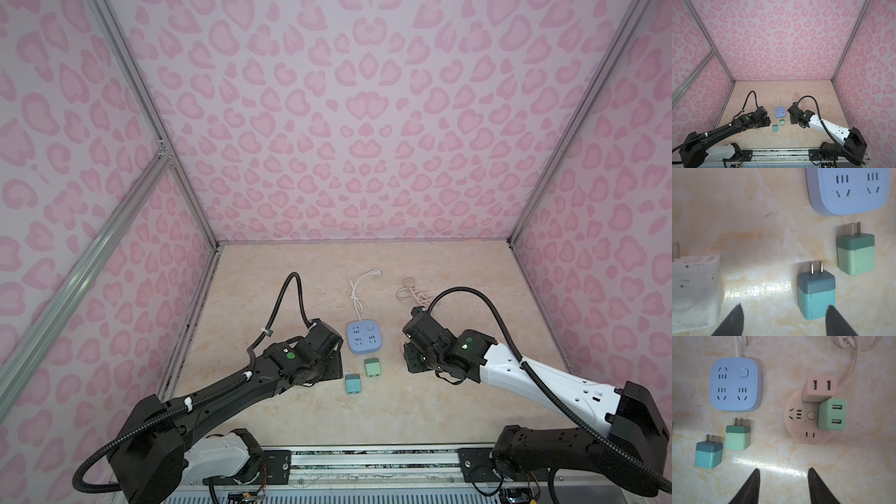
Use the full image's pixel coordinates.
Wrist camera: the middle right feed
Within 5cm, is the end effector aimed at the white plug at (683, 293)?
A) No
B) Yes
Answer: A
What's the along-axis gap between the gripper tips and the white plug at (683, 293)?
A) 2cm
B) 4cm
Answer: A
